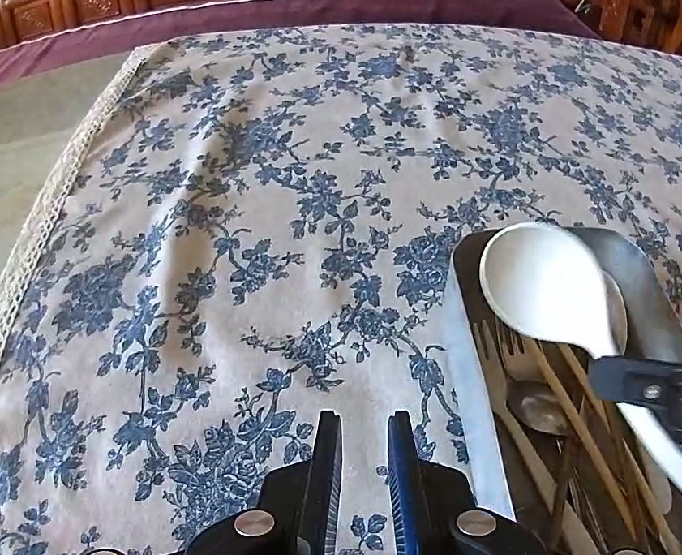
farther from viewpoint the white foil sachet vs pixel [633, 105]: can't see any white foil sachet
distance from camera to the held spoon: 9.4 in
